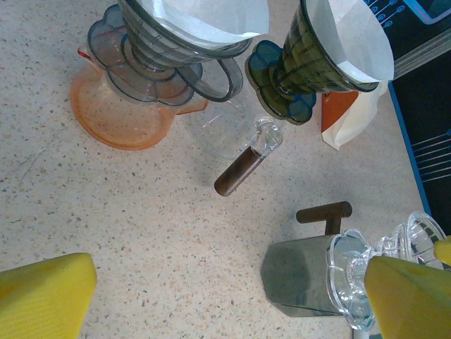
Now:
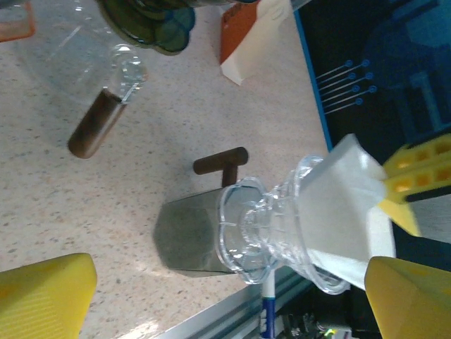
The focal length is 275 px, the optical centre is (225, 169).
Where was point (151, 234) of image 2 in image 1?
[259, 268]
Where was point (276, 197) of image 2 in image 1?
[387, 246]
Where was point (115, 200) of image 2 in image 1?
[235, 233]
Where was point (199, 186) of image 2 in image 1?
[299, 234]
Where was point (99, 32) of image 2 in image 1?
[234, 105]
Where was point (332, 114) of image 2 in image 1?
[430, 182]
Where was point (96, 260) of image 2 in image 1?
[218, 280]
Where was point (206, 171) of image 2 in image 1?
[307, 221]
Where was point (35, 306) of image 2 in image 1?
on the gripper
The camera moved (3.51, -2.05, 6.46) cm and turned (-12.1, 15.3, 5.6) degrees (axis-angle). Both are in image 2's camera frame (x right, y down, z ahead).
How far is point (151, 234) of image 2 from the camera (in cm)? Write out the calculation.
Match in image 1: (259, 268)
Lens distortion: small
Corrected for the turn = (259, 268) rotated by (12.1, -15.3, -5.6) degrees = (191, 206)
Parallax in x = 191 - 151 = 40 px
Pixels from centre = 191 - 225 = -34 px
Depth = (focal length * move right - pixels from centre * move ahead) / parallax = (275 * 3.51 - (-34) * 6.46) / 40 = (965.25 - (-219.64)) / 40 = 1184.89 / 40 = 29.6 cm
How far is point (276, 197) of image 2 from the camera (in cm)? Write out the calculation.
Match in image 1: (387, 246)
Lens distortion: small
Corrected for the turn = (387, 246) rotated by (12.1, -15.3, -5.6) degrees = (300, 170)
Parallax in y = 170 - 197 = -27 px
Pixels from centre = 170 - 169 = 1 px
Depth = (focal length * move down - pixels from centre * move ahead) / parallax = (275 * (-2.05) - 1 * 6.46) / (-27) = (-563.75 - 6.46) / (-27) = -570.21 / (-27) = 21.1 cm
